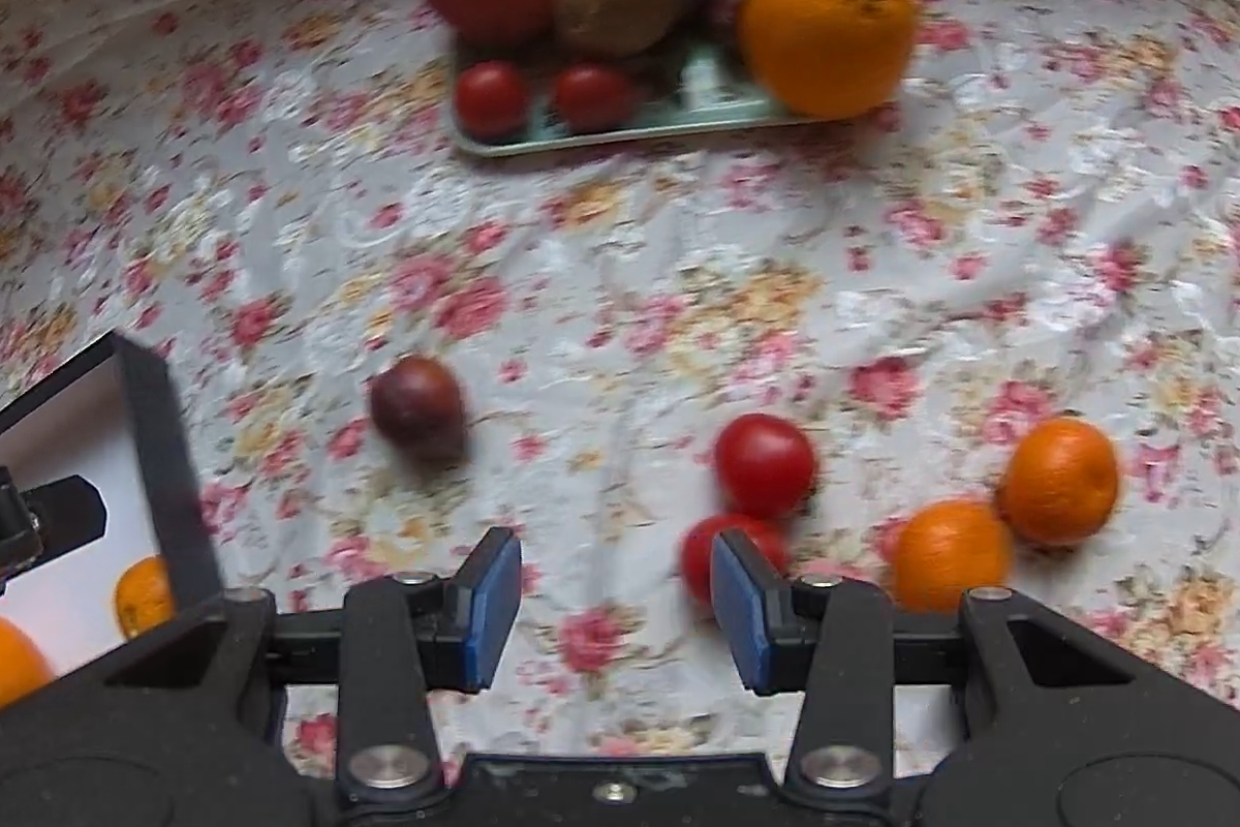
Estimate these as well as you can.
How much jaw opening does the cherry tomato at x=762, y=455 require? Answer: 3.1 cm
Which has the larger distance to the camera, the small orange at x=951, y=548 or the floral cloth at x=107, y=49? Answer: The floral cloth
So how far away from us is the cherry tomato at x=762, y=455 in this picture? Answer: 23.6 cm
